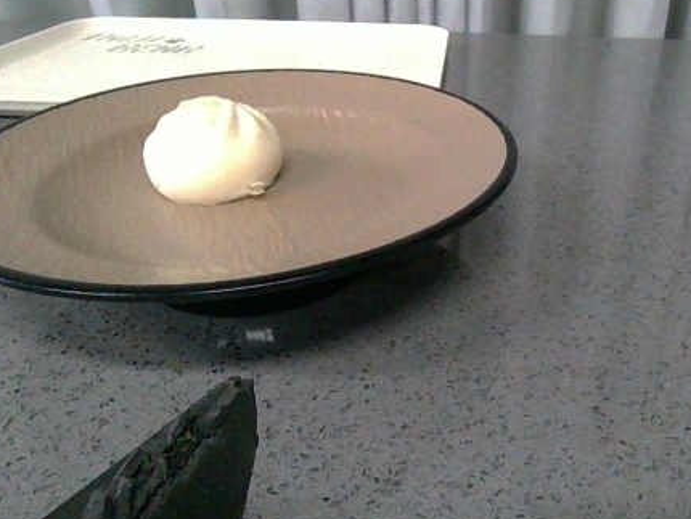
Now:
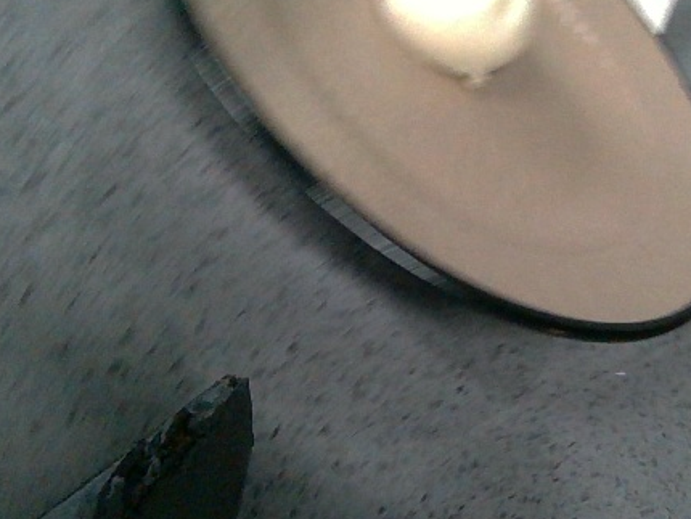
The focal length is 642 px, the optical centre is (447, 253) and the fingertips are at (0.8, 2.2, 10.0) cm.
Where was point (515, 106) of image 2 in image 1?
[313, 187]
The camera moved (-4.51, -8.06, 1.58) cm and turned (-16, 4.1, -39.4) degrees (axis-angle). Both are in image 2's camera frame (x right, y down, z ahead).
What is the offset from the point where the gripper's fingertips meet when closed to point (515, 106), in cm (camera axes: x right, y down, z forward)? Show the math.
Same point in image 1: (313, 187)
Lens distortion: small
With the camera's turn undone = (313, 187) rotated by (16, -4.1, 39.4) degrees = (398, -89)
Shift in y = -89 − 106 = -195 px
Pixels from centre = -89 − 253 = -342 px
Depth = (focal length × move down − pixels from centre × move ahead) ÷ shift = (642 × (-8.06) − (-342) × 1.58) ÷ (-195) = (-5174.52 − (-540.36)) ÷ (-195) = -4634.16 ÷ (-195) = 23.8 cm
Right of the camera = (x − centre x) × depth ÷ focal length = (515 − 447) × 23.8 ÷ 642 = 2.5 cm
Down from the camera = (y − centre y) × depth ÷ focal length = (106 − 253) × 23.8 ÷ 642 = -5.4 cm
Offset = (right, down, depth) − fingertips = (2.5, -5.4, 23.8) − (0.8, 2.2, 10.0) = (1.7, -7.6, 13.8) cm
If I closed now, would that point be between the fingertips? no
